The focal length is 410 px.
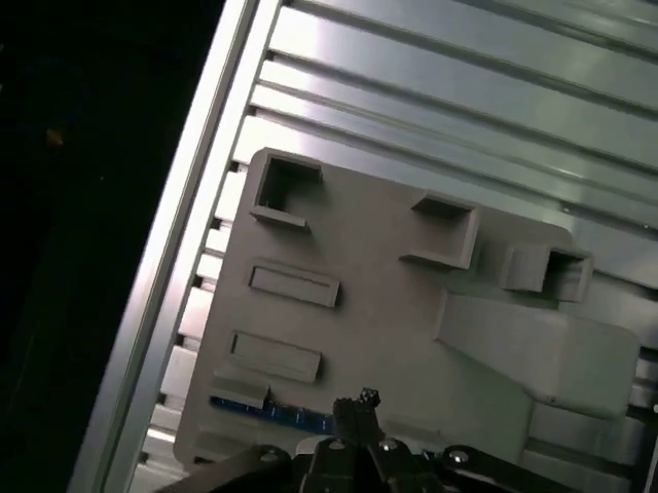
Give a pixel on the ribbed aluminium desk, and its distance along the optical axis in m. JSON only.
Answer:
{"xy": [463, 91], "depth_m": 0.273}

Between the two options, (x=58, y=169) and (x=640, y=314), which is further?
(x=58, y=169)

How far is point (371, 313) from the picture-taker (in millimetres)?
259

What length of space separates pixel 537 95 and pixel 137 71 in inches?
41.83

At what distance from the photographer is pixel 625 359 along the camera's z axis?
12.3cm

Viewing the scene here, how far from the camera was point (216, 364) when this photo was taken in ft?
0.842

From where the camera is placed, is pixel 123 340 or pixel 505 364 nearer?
pixel 505 364

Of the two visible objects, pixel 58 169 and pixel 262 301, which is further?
pixel 58 169

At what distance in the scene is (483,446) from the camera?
10.24 inches

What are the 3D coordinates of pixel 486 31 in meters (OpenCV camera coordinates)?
(0.109, -0.151, 0.275)

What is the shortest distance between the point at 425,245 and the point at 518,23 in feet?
0.551

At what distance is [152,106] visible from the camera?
1041 millimetres

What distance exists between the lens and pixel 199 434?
248mm

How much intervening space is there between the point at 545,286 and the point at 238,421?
0.212 metres

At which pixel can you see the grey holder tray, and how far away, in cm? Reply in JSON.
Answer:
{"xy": [392, 276], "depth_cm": 26.0}

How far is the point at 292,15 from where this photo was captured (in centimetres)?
27.4

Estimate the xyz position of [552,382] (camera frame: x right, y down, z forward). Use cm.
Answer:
(6.8, 4.0, 12.3)

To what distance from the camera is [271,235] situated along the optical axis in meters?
0.261
